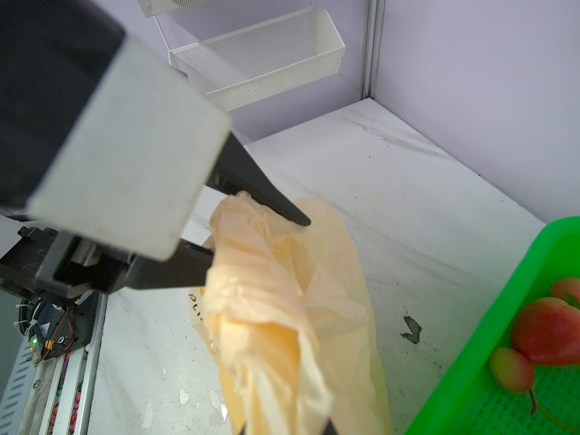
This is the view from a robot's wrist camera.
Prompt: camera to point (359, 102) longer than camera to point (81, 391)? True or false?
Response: true

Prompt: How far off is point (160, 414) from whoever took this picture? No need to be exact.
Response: 31 centimeters or so.

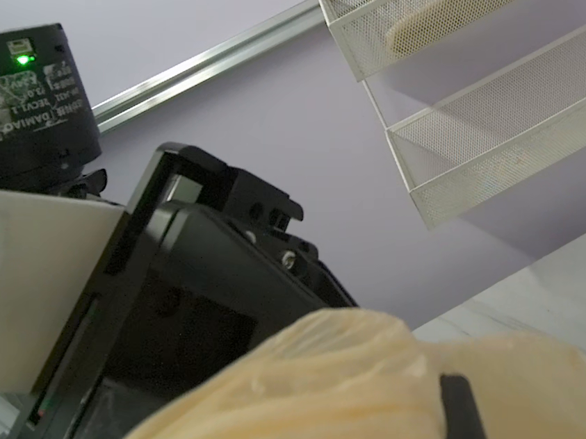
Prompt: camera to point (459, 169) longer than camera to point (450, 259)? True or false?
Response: false

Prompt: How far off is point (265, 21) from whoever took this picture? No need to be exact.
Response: 56 centimeters or so.

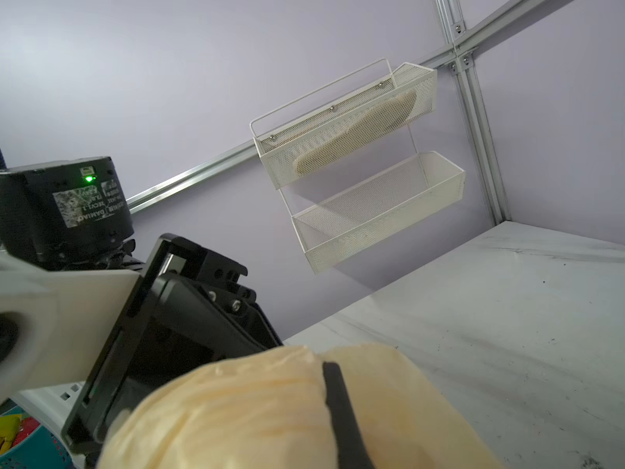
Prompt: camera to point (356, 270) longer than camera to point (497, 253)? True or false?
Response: true

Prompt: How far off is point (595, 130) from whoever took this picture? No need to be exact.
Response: 40 centimeters or so.

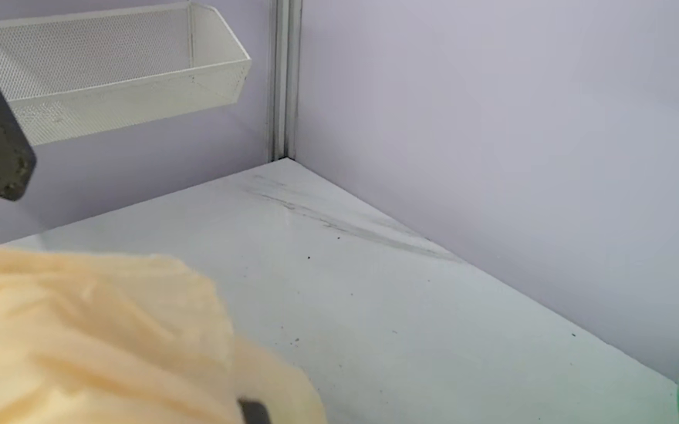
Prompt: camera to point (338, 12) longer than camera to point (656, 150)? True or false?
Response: true

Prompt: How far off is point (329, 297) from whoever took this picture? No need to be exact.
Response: 53 centimeters or so.

